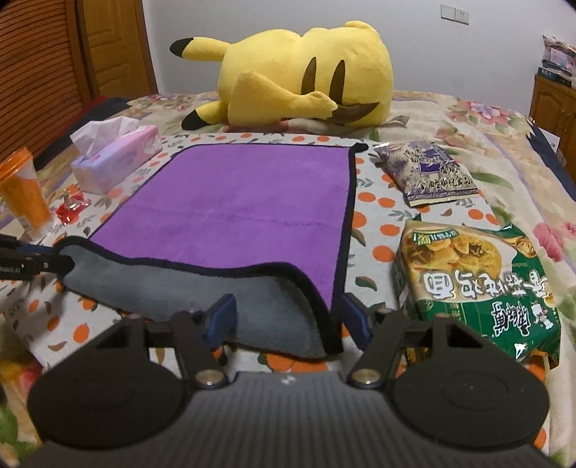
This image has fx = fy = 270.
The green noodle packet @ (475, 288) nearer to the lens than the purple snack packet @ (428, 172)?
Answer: yes
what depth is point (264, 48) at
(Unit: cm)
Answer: The depth is 45.3 cm.
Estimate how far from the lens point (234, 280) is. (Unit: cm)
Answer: Close to 20.1 cm.
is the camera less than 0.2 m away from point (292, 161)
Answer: no
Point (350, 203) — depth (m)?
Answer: It's roughly 0.286 m from the lens.
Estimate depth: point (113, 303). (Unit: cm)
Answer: Close to 19.1 cm.
